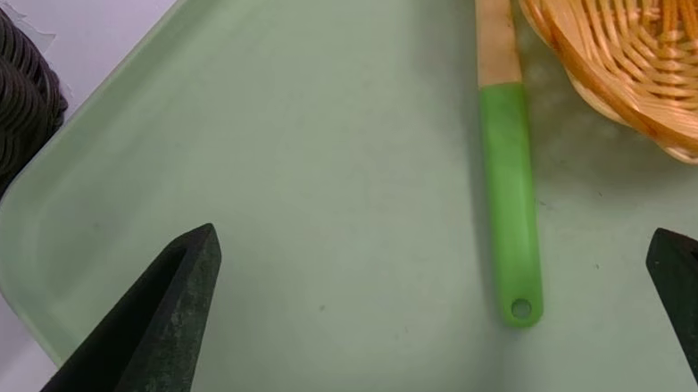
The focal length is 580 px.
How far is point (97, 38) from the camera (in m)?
0.231
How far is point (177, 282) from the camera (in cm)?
10.0
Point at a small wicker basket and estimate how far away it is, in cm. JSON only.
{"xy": [652, 6], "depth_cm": 16.4}
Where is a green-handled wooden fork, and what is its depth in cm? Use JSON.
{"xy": [502, 116], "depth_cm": 18.1}
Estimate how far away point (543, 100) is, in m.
0.192
